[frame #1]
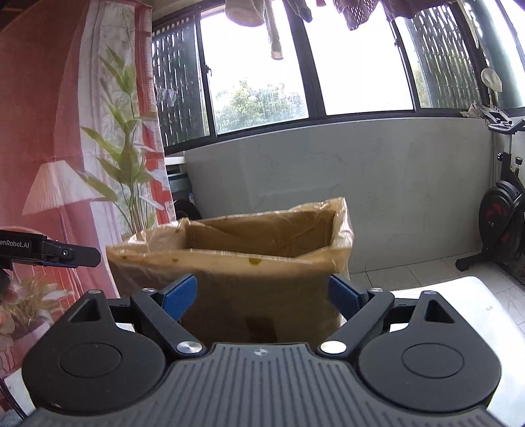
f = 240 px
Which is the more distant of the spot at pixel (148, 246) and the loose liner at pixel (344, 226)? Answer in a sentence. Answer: As for the spot at pixel (148, 246) and the loose liner at pixel (344, 226), the farther away is the spot at pixel (148, 246).
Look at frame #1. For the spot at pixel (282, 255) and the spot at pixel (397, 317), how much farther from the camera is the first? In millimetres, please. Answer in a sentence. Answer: Seen from the camera, the spot at pixel (282, 255) lies further off than the spot at pixel (397, 317) by about 306 mm.
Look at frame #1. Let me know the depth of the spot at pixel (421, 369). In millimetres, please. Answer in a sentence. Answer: The spot at pixel (421, 369) is at a depth of 41 mm.
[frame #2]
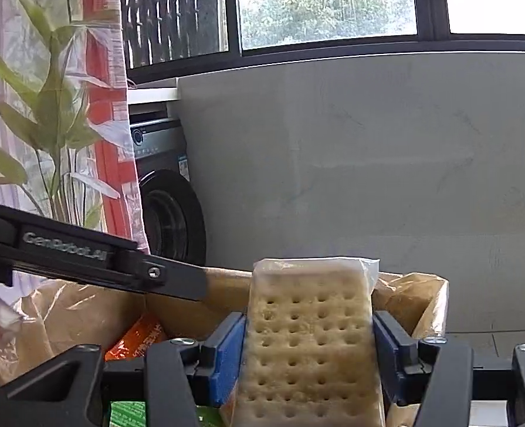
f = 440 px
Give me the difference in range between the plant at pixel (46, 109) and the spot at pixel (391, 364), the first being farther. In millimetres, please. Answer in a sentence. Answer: The plant at pixel (46, 109) is farther from the camera than the spot at pixel (391, 364) by 582 mm.
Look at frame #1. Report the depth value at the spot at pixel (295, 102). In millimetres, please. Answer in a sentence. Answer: In camera coordinates, the spot at pixel (295, 102) has a depth of 1489 mm.
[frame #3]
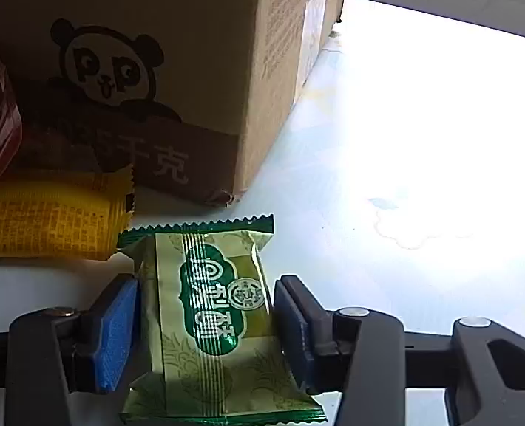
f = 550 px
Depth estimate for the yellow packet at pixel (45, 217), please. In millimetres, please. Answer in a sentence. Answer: The distance from the camera to the yellow packet at pixel (45, 217) is 175 mm.
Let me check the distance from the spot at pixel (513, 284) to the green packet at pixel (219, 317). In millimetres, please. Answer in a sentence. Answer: The Euclidean distance from the spot at pixel (513, 284) to the green packet at pixel (219, 317) measures 118 mm.
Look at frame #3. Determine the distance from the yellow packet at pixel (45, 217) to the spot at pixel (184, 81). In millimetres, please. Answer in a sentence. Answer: The yellow packet at pixel (45, 217) and the spot at pixel (184, 81) are 65 mm apart.
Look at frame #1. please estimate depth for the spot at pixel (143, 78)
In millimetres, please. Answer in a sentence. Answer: The distance between the lens and the spot at pixel (143, 78) is 760 mm.
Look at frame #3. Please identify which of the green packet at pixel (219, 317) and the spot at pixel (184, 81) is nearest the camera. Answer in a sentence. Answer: From the camera's viewpoint, the closer of the green packet at pixel (219, 317) and the spot at pixel (184, 81) is the green packet at pixel (219, 317).
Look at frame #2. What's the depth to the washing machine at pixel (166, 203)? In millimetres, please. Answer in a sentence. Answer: From the lens, the washing machine at pixel (166, 203) is about 1367 mm away.
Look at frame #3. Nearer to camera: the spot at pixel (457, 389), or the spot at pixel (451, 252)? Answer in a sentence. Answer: Measured from the camera, the closer of the spot at pixel (457, 389) and the spot at pixel (451, 252) is the spot at pixel (457, 389).
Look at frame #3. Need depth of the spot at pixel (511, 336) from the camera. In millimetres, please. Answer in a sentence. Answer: The z-distance from the camera to the spot at pixel (511, 336) is 87 mm.
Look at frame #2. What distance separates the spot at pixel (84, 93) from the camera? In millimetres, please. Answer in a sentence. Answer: The z-distance from the camera to the spot at pixel (84, 93) is 754 mm.
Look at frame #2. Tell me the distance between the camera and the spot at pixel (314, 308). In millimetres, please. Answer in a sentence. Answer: Along the camera's viewing axis, the spot at pixel (314, 308) is 127 mm out.
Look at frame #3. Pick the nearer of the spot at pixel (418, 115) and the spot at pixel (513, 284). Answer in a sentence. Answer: When the spot at pixel (418, 115) and the spot at pixel (513, 284) are compared by distance to the camera, the closer is the spot at pixel (513, 284).
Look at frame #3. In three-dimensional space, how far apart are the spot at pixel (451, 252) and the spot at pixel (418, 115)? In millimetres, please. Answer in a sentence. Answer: The estimated distance from the spot at pixel (418, 115) to the spot at pixel (451, 252) is 99 mm.
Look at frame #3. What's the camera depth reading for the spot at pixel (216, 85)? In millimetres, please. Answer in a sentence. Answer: Measured from the camera, the spot at pixel (216, 85) is 173 mm away.
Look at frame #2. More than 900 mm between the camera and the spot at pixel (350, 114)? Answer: Yep.
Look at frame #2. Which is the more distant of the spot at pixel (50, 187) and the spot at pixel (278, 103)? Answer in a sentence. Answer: For the spot at pixel (50, 187) versus the spot at pixel (278, 103), the deeper object is the spot at pixel (278, 103).
